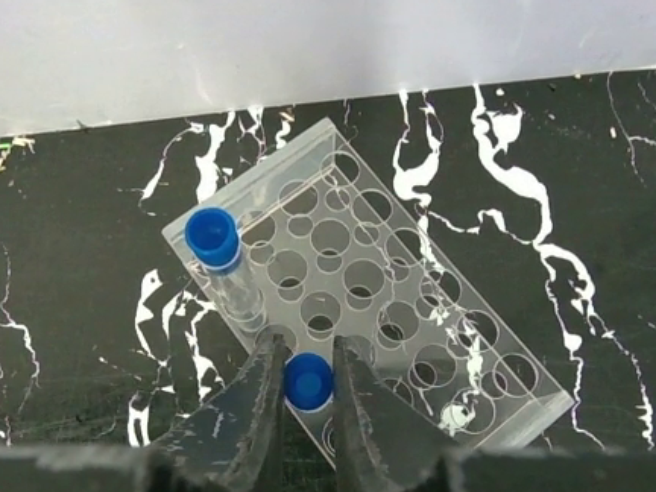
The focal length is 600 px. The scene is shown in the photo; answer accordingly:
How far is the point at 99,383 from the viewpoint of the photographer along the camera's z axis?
0.737 feet

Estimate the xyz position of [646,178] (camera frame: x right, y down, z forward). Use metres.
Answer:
(0.137, -0.029, 0.258)

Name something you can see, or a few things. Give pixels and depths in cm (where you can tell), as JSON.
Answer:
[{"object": "clear tube rack", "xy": [404, 293]}, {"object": "blue-capped tube", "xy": [309, 381], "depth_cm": 12.7}]

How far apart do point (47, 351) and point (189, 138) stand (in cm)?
10.6

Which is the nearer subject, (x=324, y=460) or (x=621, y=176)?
(x=324, y=460)

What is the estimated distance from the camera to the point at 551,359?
23.1cm

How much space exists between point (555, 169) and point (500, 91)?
43 mm

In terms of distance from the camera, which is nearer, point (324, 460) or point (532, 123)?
point (324, 460)

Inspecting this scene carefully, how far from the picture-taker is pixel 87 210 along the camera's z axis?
0.249 metres

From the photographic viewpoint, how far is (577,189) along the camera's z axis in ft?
0.839

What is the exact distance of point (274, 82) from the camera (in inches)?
9.92

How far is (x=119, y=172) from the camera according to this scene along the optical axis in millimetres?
255

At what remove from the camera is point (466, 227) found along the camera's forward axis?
0.249 m

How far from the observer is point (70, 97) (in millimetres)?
243

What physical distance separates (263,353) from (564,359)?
0.148 metres

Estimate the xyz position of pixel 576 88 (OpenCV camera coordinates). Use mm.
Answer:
(112, -71, 273)

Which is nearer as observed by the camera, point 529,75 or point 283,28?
point 283,28

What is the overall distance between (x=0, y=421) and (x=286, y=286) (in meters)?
0.120
